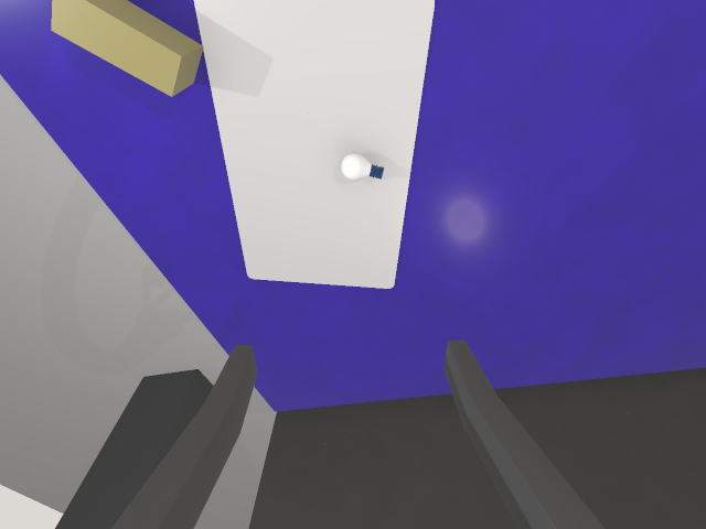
Compute the distance between the fingertips and the bulb. I need it in meters. Leave out the unit.
=> 0.288
Should the TCP slide left or right to align with the block?
=> left
Left or right of the gripper: point (222, 150)?
=> left
Which way is point (393, 60) from the fingertips, left or right, and how far? I need it in meters.
=> right 0.044
